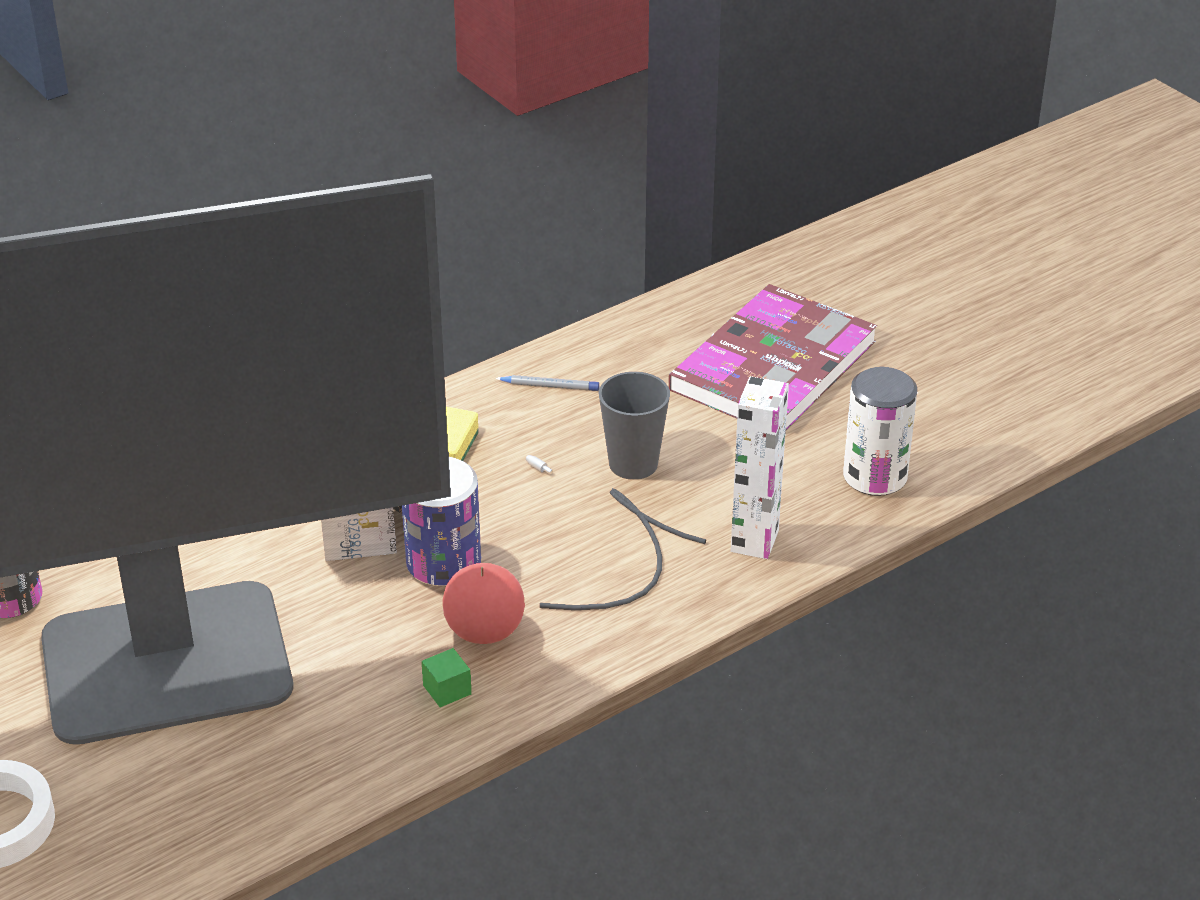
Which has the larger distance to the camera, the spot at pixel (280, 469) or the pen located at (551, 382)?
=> The pen located at (551, 382)
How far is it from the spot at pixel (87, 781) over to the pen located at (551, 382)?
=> 0.70 meters
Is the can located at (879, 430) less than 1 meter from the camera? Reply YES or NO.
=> NO
